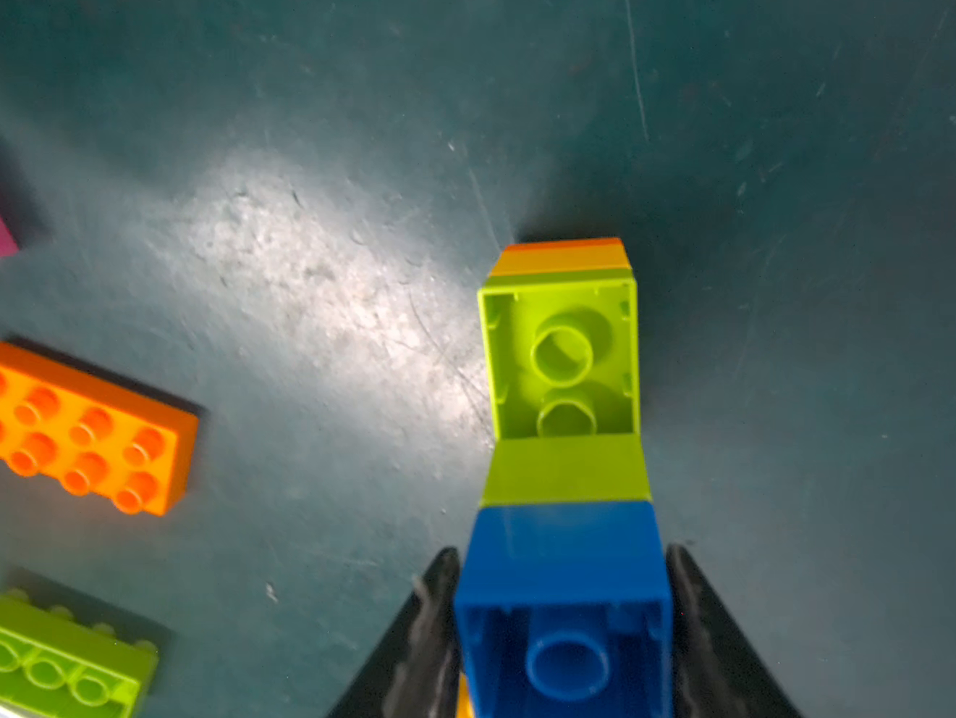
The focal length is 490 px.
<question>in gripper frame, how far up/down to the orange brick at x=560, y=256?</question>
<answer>1.7 inches up</answer>
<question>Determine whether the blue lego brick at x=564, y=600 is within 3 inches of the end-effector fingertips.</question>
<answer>yes</answer>
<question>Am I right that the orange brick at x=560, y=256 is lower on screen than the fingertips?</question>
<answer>no</answer>
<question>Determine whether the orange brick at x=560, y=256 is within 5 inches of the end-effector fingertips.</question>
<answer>yes</answer>
